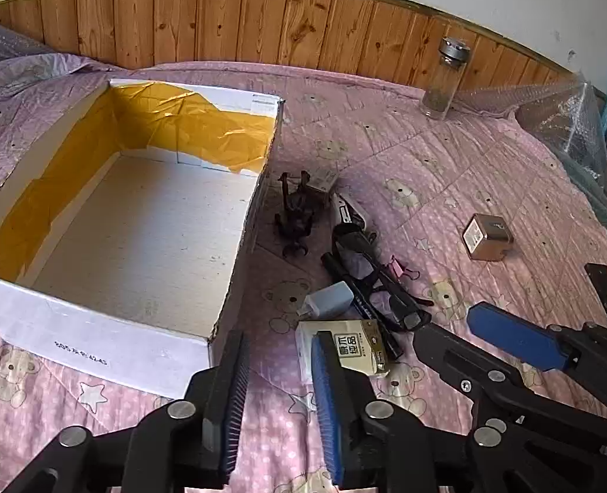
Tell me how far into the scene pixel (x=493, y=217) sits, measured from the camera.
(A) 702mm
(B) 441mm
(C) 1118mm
B

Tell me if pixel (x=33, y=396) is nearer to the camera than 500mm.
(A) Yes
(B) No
A

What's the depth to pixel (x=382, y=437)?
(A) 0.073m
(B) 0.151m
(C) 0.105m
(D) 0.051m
A

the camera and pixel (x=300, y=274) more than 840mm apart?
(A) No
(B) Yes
A

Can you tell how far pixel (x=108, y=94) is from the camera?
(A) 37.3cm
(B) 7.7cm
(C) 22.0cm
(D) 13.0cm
A

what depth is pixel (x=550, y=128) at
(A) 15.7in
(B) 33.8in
B

